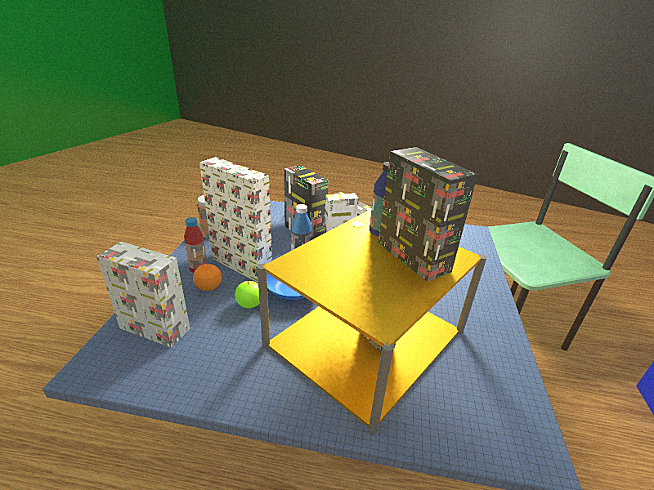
depth from camera for the box at (306, 193) Answer: It's about 1181mm away.
How far is it from the box at (306, 193) over to the surface at (118, 309)? Answer: Looks like 589mm.
The surface at (420, 206) — depth? Answer: It's roughly 711mm from the lens.
